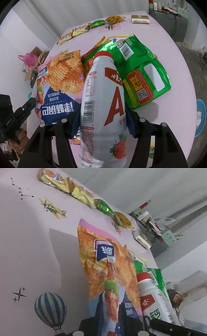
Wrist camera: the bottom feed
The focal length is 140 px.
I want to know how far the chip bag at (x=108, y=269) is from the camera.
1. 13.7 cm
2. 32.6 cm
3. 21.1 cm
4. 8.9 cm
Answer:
1.
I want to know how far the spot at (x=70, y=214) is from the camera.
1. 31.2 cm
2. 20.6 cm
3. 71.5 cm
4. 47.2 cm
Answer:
1.
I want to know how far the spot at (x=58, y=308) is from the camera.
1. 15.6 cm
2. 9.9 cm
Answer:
1.
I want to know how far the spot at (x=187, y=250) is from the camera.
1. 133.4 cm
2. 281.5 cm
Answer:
1.
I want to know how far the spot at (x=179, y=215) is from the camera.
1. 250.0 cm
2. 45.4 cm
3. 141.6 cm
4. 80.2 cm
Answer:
3.
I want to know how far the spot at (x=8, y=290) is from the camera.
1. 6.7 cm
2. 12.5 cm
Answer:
2.
